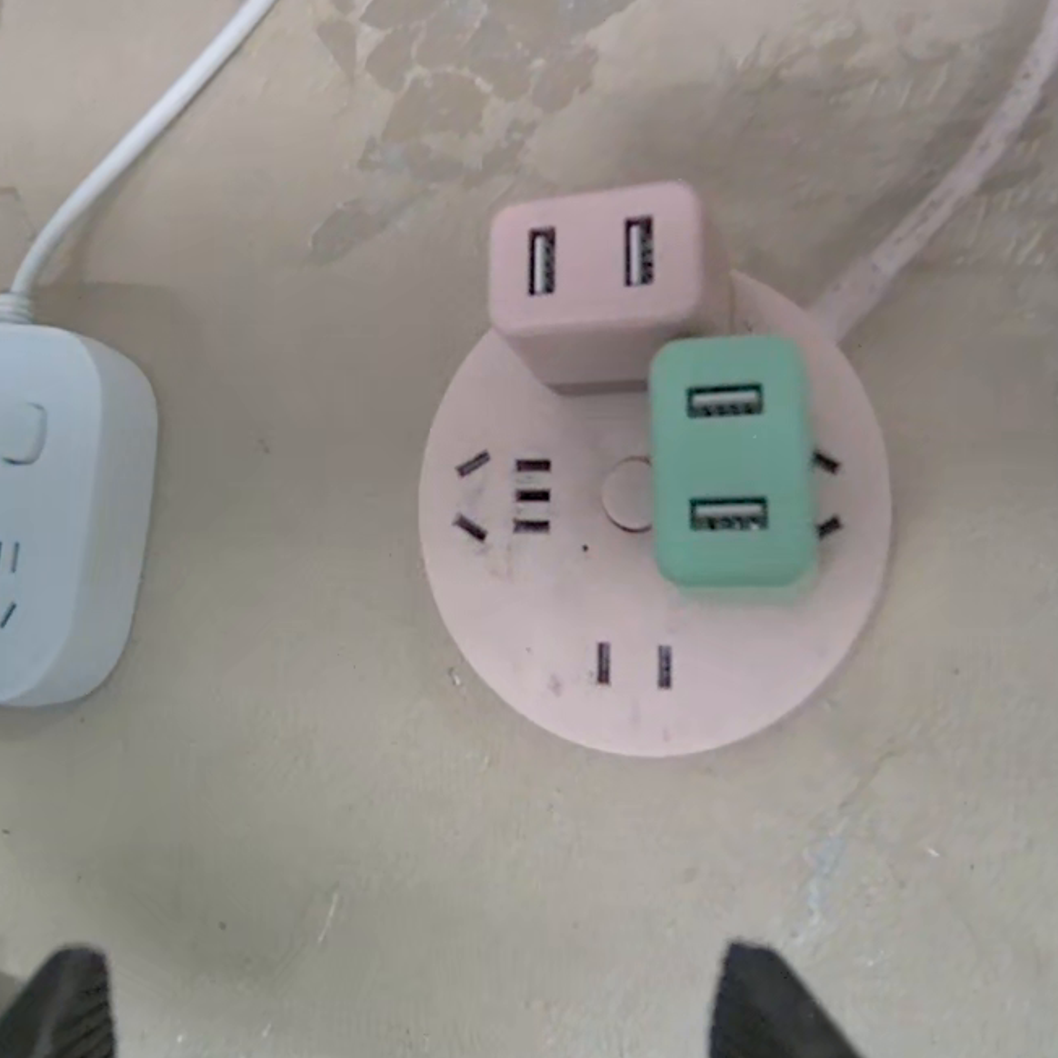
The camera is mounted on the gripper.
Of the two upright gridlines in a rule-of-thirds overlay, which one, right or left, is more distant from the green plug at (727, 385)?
left
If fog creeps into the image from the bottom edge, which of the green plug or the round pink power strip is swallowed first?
the round pink power strip
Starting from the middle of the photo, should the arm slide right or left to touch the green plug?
right
